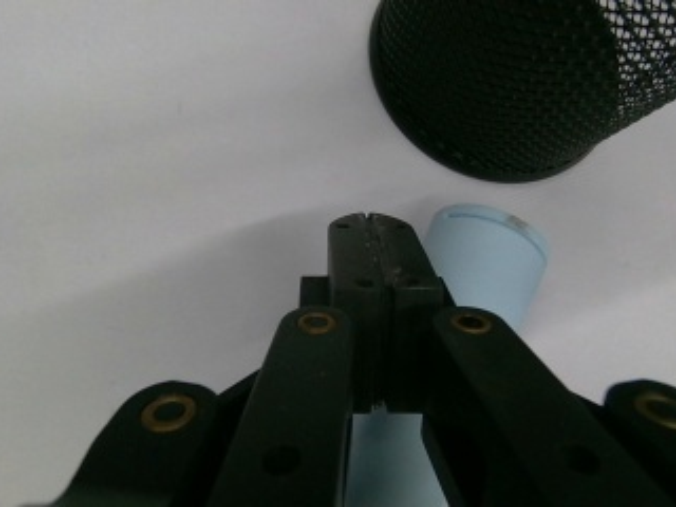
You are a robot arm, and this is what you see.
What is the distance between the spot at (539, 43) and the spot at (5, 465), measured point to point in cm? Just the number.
15.0
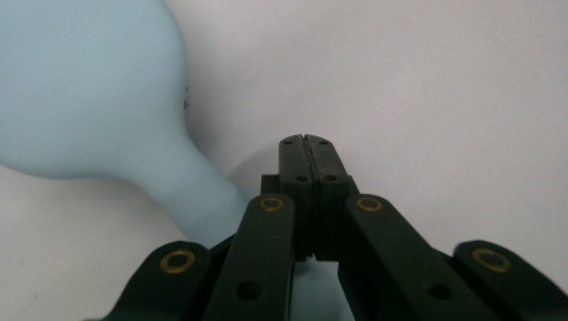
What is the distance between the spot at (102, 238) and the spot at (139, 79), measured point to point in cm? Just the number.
6.5
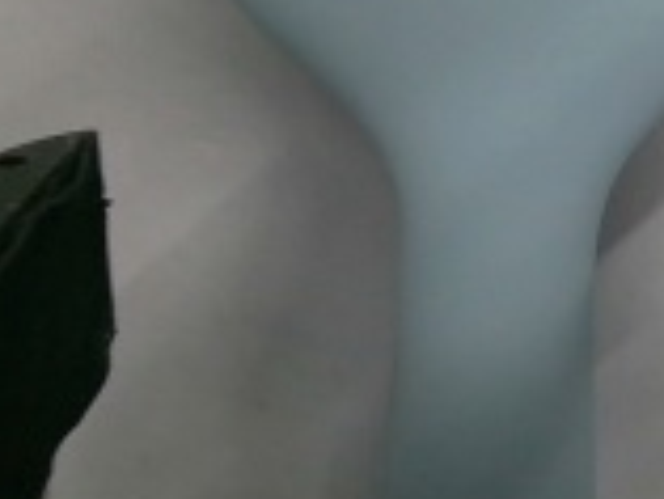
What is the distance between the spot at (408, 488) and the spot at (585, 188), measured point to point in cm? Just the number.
3.7
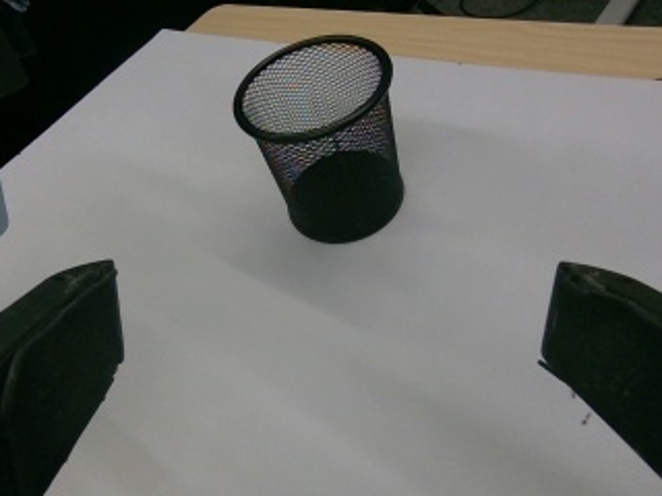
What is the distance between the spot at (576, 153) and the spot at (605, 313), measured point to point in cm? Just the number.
26.2
